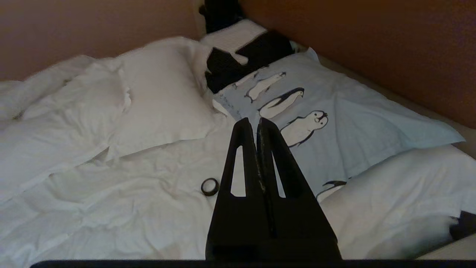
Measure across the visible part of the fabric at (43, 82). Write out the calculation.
Actual span ≈ 13.7 cm
Edge pixels: (37, 72), (50, 93)
Apparent span = √((50 - 37)² + (93 - 72)²) = 25 px
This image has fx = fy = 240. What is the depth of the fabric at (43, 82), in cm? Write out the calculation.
Depth = focal length · actual span / apparent span = 240 · 13.7 / 25 = 131.5 cm
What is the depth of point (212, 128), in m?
0.98
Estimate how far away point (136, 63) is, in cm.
117.2
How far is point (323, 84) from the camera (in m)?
0.56
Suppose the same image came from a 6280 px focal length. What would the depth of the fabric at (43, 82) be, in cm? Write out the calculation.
Depth = focal length · actual span / apparent span = 6280 · 13.7 / 25 = 3441.4 cm
